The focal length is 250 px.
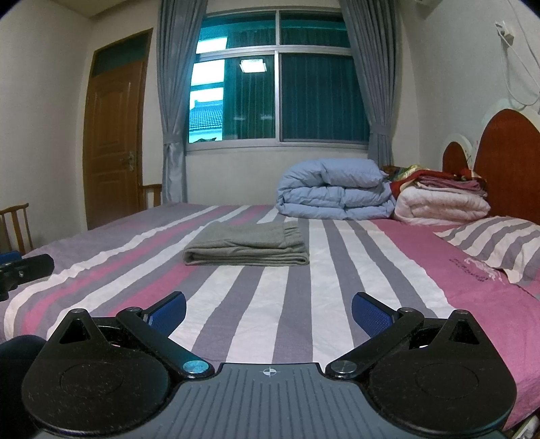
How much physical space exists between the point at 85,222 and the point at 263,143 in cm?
206.9

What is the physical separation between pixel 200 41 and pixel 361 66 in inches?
59.14

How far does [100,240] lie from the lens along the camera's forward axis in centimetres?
76.3

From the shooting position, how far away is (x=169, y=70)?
1712 mm

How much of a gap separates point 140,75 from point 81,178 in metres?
1.245

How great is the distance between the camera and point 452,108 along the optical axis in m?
1.199

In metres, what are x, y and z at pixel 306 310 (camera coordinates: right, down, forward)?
(0.056, 0.118, 0.372)

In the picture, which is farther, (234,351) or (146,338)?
(234,351)

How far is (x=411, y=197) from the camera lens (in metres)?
0.965

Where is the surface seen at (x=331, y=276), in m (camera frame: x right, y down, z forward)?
(0.123, 0.086, 0.491)

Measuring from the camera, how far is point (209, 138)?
2022mm

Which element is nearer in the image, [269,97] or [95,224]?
[269,97]

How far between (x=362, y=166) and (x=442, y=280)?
72.7cm

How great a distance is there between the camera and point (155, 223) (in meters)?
1.041

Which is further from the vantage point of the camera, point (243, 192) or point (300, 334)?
point (243, 192)

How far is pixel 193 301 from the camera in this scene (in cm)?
39.5

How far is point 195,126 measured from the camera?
2009 millimetres
